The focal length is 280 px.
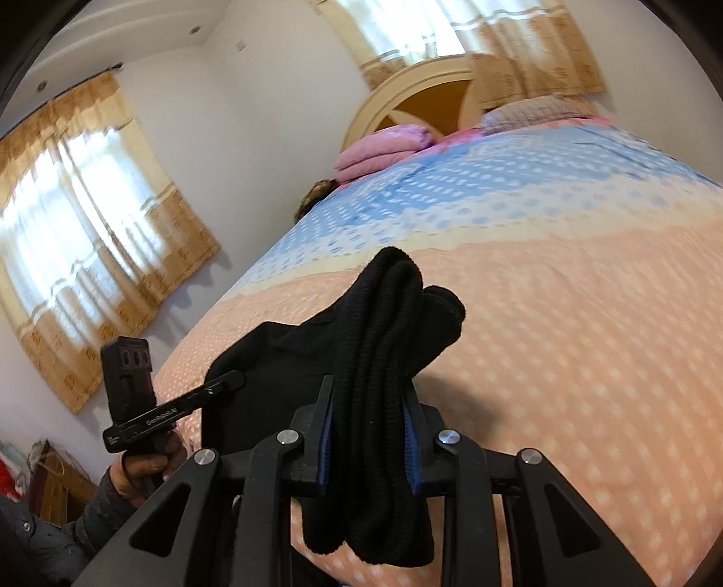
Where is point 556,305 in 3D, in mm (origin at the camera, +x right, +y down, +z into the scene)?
(185, -5, 222)

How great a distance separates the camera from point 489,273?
12.65 inches

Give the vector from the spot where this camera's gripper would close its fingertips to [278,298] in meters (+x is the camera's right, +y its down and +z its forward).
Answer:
(-0.201, -0.066, 0.497)

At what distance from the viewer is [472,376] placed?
0.220 meters

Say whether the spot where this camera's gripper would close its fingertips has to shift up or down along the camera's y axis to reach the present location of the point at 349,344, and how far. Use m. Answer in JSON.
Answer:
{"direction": "up", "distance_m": 0.023}

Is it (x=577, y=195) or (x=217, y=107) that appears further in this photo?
(x=217, y=107)

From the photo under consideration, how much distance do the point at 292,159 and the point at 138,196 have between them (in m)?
1.330

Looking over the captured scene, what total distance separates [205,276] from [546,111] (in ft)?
7.358

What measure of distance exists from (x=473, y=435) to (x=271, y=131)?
255.5cm

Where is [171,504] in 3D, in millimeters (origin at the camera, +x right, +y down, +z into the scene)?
(-48, 48, 44)

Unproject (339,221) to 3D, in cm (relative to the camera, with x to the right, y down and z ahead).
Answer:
(-8.4, -29.9, 89.7)

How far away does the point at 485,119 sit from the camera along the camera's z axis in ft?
3.582

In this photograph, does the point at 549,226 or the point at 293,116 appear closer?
the point at 549,226

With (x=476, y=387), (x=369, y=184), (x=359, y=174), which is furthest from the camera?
(x=359, y=174)

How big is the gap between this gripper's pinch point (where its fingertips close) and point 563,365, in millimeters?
162

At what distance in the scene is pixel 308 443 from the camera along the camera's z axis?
7.5 cm

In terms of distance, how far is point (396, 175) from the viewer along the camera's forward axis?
1.053 metres

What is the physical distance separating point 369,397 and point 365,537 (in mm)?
55

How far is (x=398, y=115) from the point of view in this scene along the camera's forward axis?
1487 mm

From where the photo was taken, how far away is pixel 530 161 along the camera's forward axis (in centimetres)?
56.2

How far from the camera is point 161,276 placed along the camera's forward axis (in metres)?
1.352

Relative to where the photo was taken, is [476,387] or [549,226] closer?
[476,387]

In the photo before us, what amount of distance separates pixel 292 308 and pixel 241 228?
1659mm

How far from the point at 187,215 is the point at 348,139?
124.1 centimetres

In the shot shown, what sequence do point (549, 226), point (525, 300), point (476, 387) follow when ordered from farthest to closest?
point (549, 226) > point (525, 300) > point (476, 387)

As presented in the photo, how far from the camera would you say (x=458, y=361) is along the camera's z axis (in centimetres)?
23.9

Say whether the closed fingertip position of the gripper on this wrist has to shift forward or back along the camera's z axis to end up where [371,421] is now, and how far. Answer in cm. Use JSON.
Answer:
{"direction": "back", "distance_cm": 3.4}
